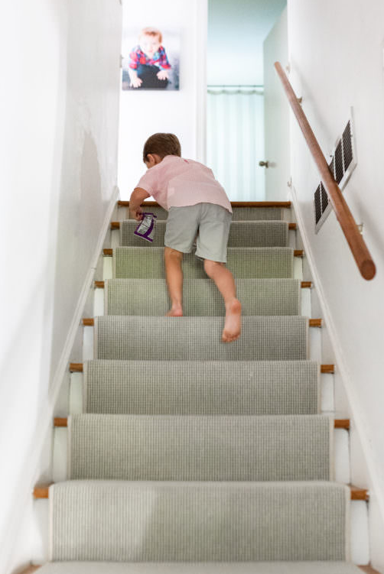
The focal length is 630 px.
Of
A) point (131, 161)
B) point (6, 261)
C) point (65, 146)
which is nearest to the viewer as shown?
point (6, 261)

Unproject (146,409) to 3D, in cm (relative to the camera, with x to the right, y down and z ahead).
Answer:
(-15, 40, 207)

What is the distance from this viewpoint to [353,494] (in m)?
1.65

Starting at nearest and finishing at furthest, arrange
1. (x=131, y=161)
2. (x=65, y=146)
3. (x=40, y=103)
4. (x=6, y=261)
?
(x=6, y=261) → (x=40, y=103) → (x=65, y=146) → (x=131, y=161)

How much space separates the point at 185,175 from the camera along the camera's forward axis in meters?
2.67

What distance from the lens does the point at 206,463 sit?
1844 mm

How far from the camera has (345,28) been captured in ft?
6.49

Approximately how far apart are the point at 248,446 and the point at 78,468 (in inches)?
19.8

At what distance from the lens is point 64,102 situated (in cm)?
211

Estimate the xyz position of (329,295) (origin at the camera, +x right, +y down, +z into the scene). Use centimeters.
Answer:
(50, 3, 230)

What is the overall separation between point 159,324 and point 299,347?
0.52 metres

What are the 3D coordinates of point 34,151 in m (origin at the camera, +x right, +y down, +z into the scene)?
(-0.43, -0.37, 1.72)

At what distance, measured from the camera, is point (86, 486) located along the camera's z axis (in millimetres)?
1656

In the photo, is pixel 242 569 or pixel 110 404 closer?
pixel 242 569

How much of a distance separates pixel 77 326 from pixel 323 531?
3.59ft

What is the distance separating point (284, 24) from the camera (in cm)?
434

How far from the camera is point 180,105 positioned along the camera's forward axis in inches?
188

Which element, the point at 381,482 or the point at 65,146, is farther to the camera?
the point at 65,146

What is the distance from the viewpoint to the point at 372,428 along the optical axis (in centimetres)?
168

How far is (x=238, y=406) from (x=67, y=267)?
2.44 ft

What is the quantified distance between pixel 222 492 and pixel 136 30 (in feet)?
13.2

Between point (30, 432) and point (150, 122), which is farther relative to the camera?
point (150, 122)

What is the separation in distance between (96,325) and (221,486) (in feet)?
2.91
